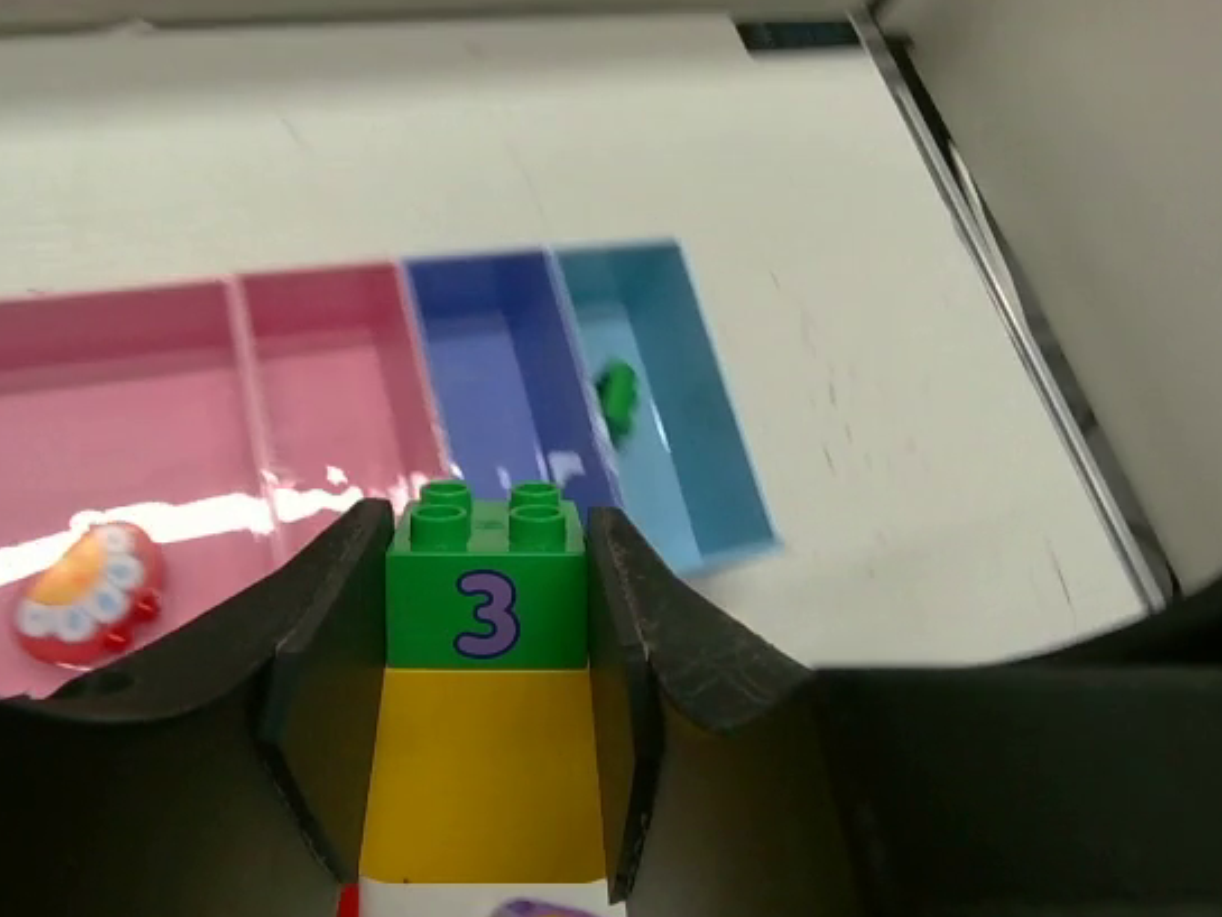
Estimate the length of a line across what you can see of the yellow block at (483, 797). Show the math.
True size ~ 3.2 cm
Opposite edges: (483, 671), (483, 882)
Size in the image = 882 - 671 = 211 px
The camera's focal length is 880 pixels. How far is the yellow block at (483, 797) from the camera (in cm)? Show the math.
Distance = focal length * true size / size in the image = 880 * 3.2 / 211 = 13.3 cm
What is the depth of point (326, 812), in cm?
9.4
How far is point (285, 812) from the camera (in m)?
0.080
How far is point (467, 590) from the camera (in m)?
0.134
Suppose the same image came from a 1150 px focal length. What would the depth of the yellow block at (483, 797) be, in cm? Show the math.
Distance = focal length * true size / size in the image = 1150 * 3.2 / 211 = 17.4 cm
